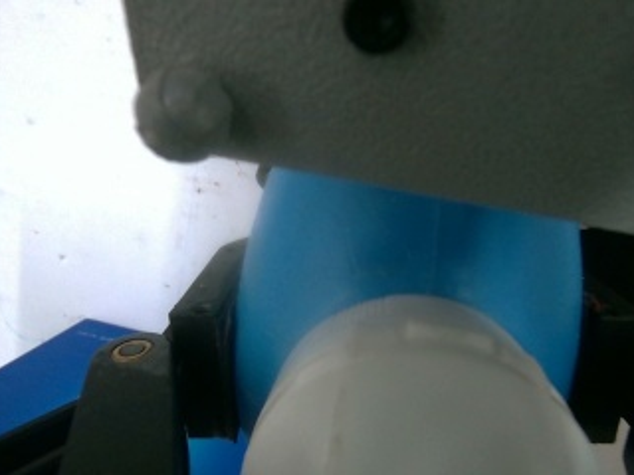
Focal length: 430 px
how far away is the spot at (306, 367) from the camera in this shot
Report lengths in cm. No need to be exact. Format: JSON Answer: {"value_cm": 6}
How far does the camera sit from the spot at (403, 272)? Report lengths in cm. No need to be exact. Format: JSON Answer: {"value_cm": 7}
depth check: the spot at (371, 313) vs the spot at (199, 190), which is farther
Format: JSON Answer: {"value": "spot at (199, 190)"}
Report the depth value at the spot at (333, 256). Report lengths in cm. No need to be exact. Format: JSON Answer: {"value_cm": 7}
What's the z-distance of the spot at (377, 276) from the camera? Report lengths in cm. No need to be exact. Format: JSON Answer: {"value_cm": 7}
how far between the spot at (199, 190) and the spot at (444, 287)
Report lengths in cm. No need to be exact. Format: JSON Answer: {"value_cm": 33}
